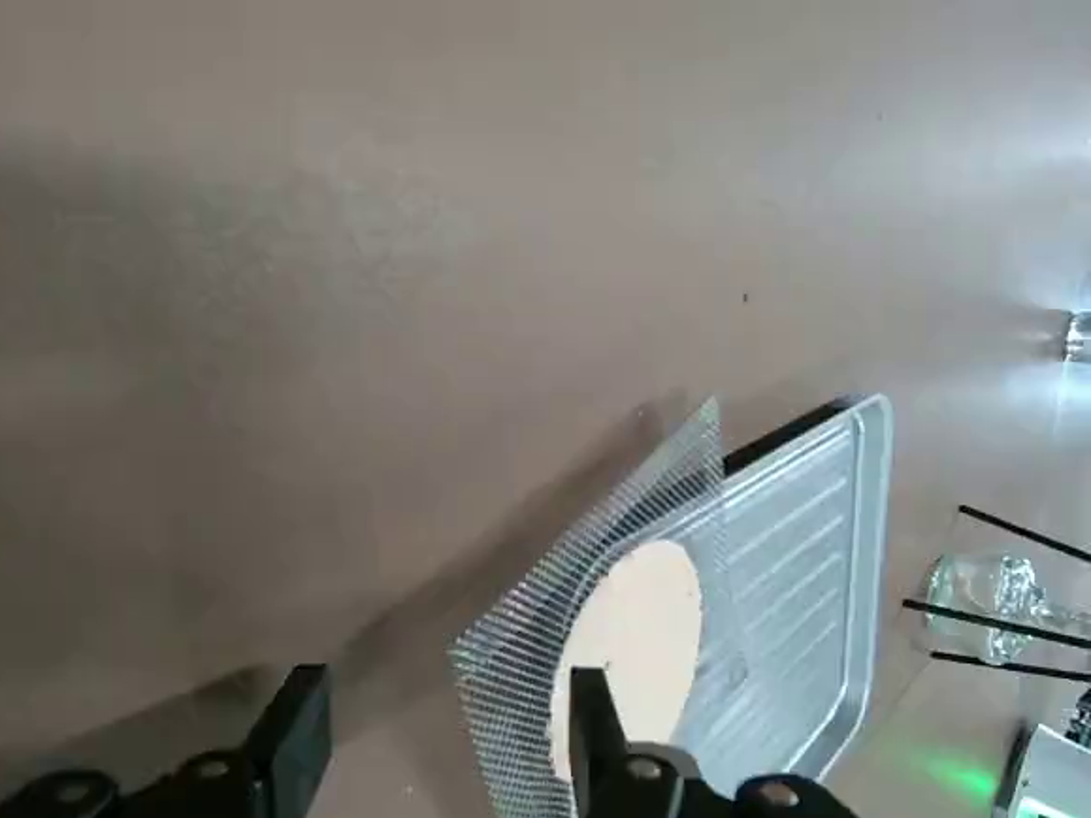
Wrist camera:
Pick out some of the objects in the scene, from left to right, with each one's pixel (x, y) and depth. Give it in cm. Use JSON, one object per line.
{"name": "white oval disc", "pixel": [641, 624], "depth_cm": 23.2}
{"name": "clear plastic tray", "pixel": [805, 506], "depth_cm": 33.7}
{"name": "clear glass", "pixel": [1007, 587], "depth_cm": 50.5}

